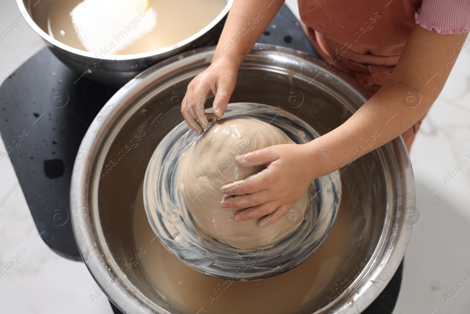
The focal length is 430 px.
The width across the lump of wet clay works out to 14.9 cm.
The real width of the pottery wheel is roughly 24.5 cm.
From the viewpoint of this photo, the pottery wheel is 54.2 cm away.
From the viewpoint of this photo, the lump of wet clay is 48.0 cm away.
